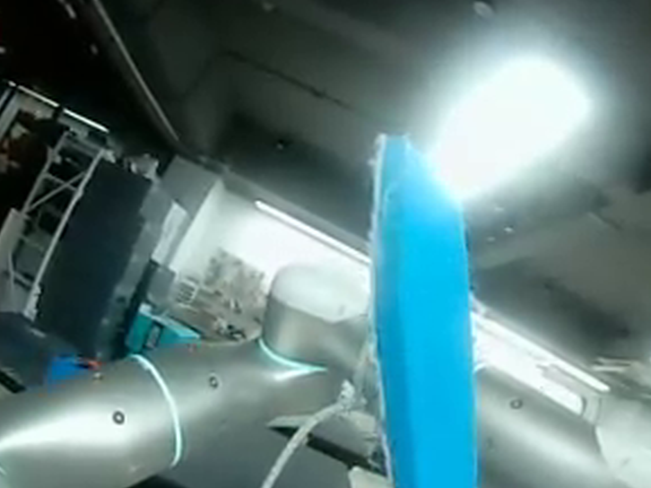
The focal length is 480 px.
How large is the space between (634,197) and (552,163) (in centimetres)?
62.3

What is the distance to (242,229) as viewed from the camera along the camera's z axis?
16.354ft

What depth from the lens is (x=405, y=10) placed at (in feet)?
8.21

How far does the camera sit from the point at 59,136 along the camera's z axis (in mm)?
4173

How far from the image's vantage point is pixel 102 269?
1800mm

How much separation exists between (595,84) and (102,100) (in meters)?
4.51

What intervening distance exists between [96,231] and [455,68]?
2159 mm

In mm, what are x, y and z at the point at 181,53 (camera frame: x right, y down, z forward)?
(-1348, -1716, 3934)

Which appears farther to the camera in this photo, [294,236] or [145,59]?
[294,236]

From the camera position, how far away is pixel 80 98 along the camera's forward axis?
4368mm

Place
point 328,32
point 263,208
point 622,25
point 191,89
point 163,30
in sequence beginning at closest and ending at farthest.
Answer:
point 622,25 → point 328,32 → point 163,30 → point 191,89 → point 263,208

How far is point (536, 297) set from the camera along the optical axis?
4654mm

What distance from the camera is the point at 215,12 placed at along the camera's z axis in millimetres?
3350

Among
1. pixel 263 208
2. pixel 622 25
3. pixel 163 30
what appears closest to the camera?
pixel 622 25

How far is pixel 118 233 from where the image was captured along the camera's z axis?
1834mm

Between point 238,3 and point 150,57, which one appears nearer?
point 238,3

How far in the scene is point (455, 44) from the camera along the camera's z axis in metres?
2.53

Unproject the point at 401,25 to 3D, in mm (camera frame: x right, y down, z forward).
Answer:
(378, -1314, 2636)

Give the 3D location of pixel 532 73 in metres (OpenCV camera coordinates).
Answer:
(0.929, -0.854, 2.044)

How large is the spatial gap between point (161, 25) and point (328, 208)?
260.8 cm

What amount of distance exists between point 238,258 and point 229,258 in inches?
3.74

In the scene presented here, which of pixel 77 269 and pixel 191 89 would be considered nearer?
pixel 77 269

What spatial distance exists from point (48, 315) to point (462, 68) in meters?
2.52
